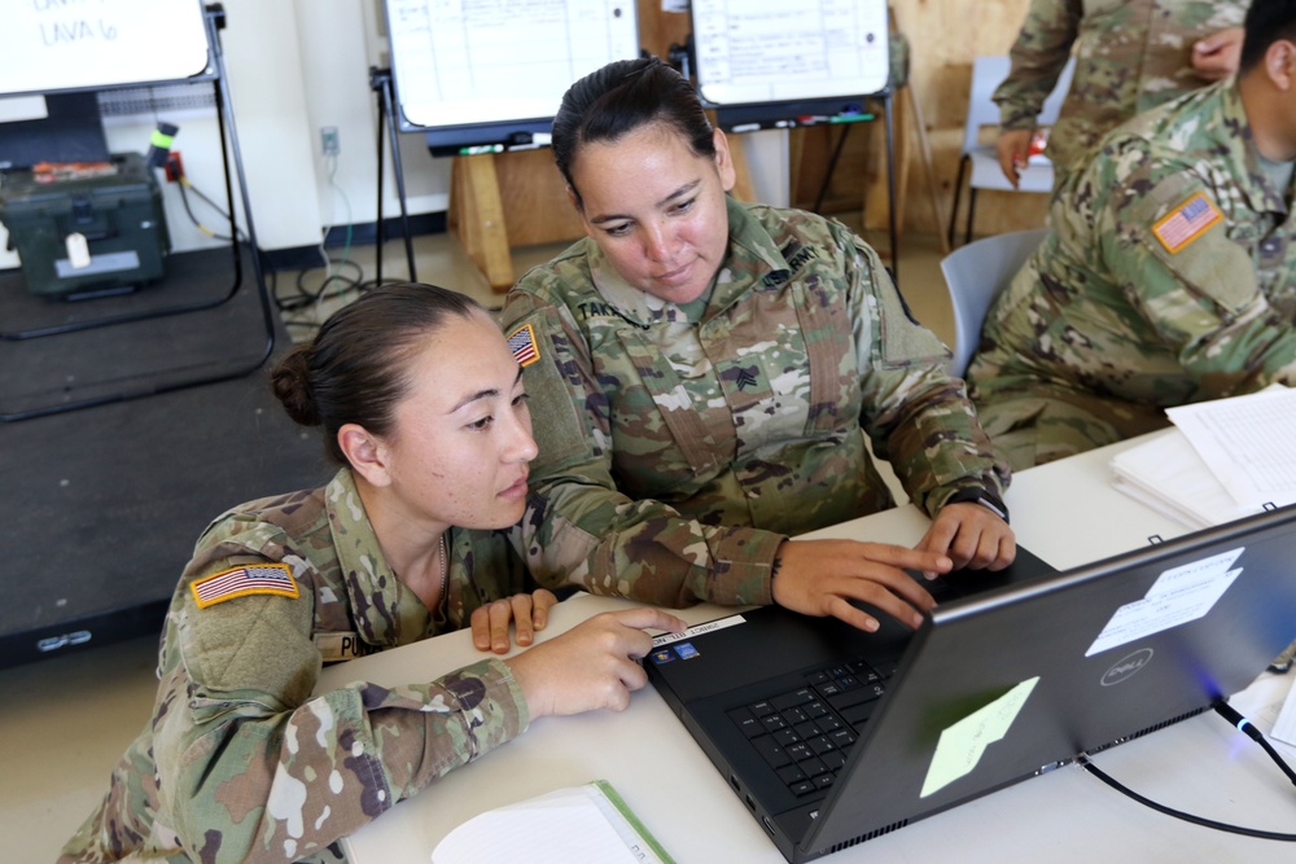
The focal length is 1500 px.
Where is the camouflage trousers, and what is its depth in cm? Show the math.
Position in the image: (1056, 422)
Edges: (981, 422), (1168, 420)
Size in pixels = √((1168 - 981)² + (422 - 420)²) = 187 px
Physical size ≈ 24.6 cm
Distance from the camera = focal length · physical size / size in pixels = 1500 · 24.6 / 187 = 197.3 cm
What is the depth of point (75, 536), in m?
2.172
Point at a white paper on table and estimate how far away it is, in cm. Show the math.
Position in the image: (1176, 482)
Edges: (1120, 452), (1240, 517)
Size in pixels = √((1240 - 1120)² + (517 - 452)²) = 136 px
Physical size ≈ 13.7 cm
Distance from the camera = focal length · physical size / size in pixels = 1500 · 13.7 / 136 = 151.1 cm
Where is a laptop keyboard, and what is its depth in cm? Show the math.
Position in the image: (814, 723)
Edges: (766, 761), (892, 662)
Size in pixels = √((892 - 766)² + (761 - 662)²) = 160 px
Physical size ≈ 12.7 cm
Distance from the camera = focal length · physical size / size in pixels = 1500 · 12.7 / 160 = 119.1 cm
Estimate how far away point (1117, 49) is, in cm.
248.1
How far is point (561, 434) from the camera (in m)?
1.519
